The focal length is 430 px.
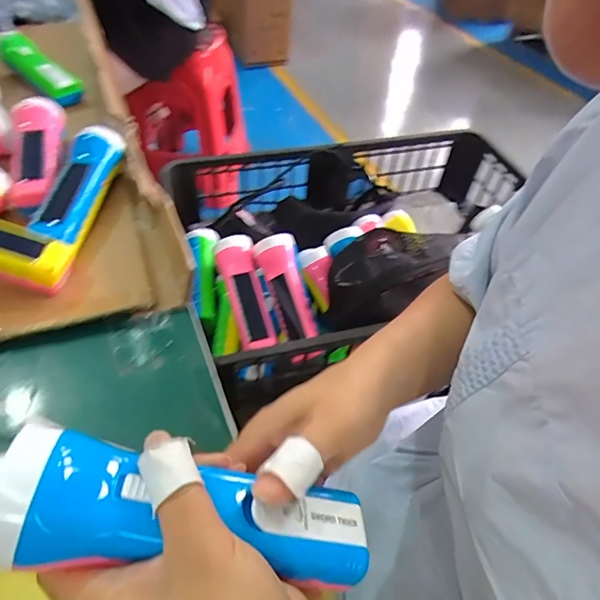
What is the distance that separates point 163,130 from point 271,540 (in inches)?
76.17

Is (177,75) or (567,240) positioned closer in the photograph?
(567,240)

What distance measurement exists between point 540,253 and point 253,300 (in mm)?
565

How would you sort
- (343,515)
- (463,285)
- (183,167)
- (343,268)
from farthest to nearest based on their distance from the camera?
(183,167) > (343,268) > (463,285) > (343,515)

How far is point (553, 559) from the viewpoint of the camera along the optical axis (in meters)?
0.182

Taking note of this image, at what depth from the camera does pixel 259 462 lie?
225 millimetres

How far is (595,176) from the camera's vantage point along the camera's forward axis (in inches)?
8.16

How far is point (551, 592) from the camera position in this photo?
0.183 metres

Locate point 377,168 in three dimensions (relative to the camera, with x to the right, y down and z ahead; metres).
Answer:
(0.143, -0.245, 0.804)

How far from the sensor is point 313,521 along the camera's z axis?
0.659 feet

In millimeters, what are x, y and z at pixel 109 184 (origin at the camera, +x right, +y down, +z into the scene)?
(-200, -122, 449)

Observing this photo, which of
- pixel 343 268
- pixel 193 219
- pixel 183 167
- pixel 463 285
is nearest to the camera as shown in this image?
pixel 463 285

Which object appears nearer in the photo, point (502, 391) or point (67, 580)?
point (67, 580)

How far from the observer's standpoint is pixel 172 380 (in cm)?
34.2

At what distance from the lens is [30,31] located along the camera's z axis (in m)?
0.814

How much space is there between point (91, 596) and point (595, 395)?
0.659ft

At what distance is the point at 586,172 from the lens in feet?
0.698

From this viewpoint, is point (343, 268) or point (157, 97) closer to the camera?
point (343, 268)

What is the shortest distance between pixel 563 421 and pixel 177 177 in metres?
0.655

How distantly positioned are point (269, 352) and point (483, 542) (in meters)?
0.283

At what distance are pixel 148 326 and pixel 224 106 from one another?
1481mm

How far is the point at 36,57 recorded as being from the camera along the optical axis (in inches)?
24.38

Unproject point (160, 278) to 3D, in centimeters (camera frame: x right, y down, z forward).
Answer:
(-13.3, -2.1, 40.6)
